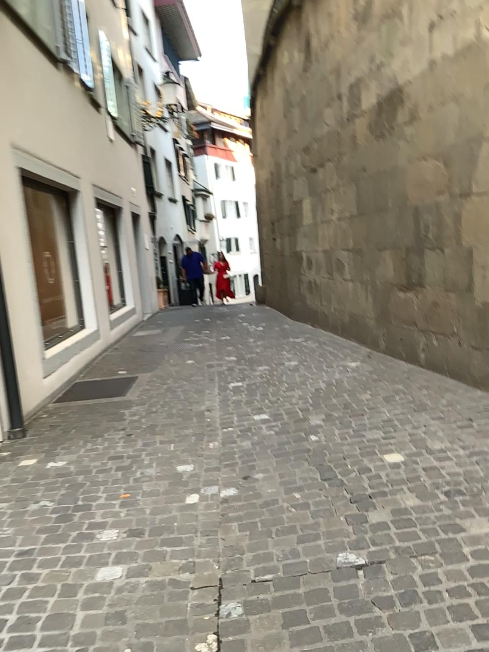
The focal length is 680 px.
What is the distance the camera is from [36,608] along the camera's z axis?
244 centimetres

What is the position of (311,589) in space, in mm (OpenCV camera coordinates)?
(235, 916, 2362)

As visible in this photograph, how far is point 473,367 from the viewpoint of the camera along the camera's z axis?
457cm

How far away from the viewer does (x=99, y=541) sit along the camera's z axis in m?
2.93

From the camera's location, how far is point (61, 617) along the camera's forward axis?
237 centimetres

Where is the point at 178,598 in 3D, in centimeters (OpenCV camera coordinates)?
(-23, 97, 243)

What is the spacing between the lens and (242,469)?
3.65 meters

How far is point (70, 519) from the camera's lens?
3.18m

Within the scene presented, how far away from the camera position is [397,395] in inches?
177

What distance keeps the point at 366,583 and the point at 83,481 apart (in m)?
1.85

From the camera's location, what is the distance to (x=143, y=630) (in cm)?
226

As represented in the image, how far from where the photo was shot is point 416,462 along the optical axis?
10.9ft

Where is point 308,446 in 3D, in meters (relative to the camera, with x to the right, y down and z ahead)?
(0.36, 0.68, 3.82)
